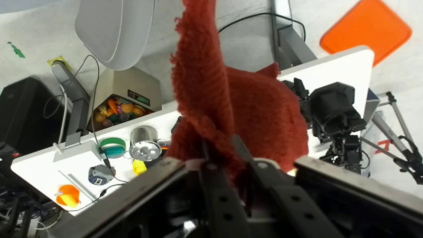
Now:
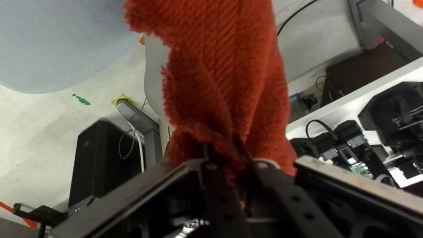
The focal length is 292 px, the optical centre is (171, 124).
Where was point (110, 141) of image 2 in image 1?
[36, 100]
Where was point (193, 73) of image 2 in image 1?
moved
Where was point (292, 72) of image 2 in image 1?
hidden
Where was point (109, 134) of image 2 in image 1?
[37, 94]
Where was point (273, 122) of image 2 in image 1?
moved
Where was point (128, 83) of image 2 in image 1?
[68, 46]
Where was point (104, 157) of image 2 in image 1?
[26, 110]
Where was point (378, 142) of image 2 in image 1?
hidden
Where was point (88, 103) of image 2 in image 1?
[23, 55]
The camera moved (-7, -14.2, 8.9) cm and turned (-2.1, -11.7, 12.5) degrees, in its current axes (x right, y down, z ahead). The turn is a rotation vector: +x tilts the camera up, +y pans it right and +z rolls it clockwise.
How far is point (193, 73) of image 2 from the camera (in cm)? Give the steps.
Match in image 1: it moved, so can't triangulate
Depth by eye: about 14.8 cm
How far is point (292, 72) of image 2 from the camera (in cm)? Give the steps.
Match in image 1: hidden, so can't triangulate
Depth by eye: about 136.6 cm
